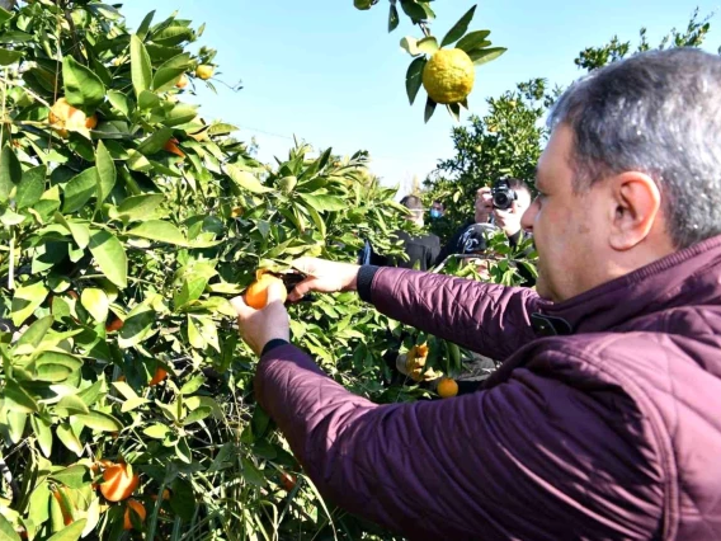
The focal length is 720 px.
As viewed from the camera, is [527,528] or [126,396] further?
[126,396]

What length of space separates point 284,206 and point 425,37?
1.40 ft

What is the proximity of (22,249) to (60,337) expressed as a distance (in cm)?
17

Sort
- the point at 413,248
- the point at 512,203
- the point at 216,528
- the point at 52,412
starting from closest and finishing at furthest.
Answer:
the point at 52,412
the point at 216,528
the point at 512,203
the point at 413,248

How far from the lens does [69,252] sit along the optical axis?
1.12m

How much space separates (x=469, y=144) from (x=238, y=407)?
5716mm

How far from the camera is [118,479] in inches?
54.6

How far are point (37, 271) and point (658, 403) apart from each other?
0.92m

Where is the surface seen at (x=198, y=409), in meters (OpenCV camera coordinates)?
(-0.31, 0.27, 1.40)

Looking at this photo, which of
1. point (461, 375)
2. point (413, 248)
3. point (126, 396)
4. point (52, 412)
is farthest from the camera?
point (413, 248)

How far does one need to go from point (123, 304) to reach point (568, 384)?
3.26 feet

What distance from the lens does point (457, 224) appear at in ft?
23.2

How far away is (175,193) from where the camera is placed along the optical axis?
210 cm

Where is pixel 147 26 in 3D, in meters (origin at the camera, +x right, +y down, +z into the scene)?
(-0.41, -0.47, 1.38)

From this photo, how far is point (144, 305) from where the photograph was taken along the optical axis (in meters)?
1.17

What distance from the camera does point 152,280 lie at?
1621 mm

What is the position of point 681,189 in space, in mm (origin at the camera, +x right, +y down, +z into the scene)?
(345, -87, 771)

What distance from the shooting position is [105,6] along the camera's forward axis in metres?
1.68

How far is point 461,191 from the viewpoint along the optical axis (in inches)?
275

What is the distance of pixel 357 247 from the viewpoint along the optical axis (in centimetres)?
222

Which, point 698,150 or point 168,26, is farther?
point 168,26

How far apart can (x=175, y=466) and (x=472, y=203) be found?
578cm

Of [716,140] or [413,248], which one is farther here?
[413,248]
